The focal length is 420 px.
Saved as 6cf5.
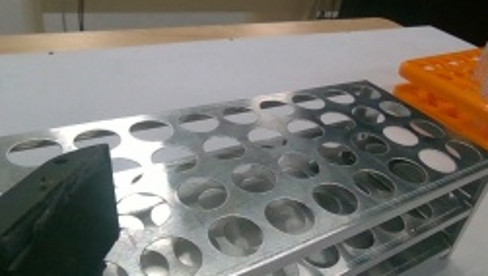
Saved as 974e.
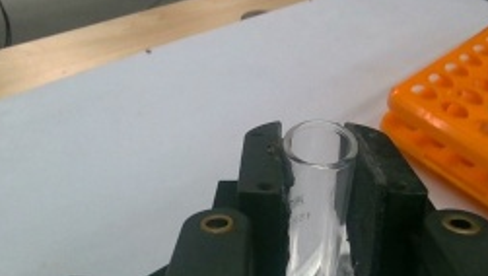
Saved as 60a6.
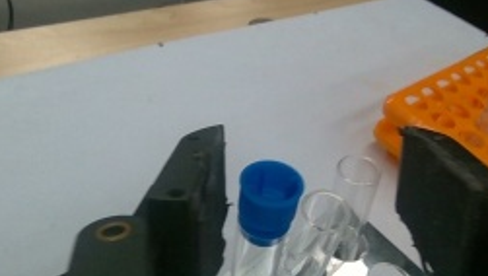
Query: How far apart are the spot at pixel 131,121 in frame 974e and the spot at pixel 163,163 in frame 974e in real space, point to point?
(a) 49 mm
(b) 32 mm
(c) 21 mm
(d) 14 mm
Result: (a)
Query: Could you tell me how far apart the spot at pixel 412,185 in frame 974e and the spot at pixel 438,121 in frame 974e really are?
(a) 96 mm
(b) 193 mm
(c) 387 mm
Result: (b)
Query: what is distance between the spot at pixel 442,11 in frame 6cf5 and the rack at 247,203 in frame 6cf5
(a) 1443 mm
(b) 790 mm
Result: (a)
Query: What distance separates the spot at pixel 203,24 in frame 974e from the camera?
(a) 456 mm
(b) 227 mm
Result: (a)
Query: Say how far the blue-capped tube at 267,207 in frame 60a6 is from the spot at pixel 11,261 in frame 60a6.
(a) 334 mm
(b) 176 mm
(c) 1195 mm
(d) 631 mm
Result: (b)
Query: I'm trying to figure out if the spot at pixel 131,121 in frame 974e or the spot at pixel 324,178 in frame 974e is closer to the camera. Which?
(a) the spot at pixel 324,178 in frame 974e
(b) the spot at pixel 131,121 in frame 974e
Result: (a)
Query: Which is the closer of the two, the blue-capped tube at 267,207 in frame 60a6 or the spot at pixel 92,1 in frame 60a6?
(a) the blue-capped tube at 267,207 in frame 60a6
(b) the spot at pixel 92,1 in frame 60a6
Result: (a)
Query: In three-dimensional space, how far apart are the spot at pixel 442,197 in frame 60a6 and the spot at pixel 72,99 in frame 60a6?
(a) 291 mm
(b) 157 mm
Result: (a)
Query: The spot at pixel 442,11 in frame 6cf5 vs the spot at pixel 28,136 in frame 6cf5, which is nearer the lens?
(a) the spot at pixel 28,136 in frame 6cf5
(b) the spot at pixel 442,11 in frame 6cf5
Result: (a)
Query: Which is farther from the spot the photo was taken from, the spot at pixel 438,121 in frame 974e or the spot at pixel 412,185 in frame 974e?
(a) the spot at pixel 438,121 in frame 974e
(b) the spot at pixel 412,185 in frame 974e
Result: (a)
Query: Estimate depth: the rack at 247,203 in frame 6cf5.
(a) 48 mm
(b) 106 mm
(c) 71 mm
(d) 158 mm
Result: (d)
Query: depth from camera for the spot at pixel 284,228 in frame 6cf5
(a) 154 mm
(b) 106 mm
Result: (a)
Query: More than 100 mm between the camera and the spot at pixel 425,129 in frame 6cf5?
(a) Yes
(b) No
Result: (a)
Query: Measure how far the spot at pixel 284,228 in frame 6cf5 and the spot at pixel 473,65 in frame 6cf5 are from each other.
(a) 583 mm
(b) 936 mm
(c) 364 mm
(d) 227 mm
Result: (c)
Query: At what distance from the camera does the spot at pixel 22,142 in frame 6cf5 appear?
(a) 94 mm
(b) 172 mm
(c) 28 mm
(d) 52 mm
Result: (b)
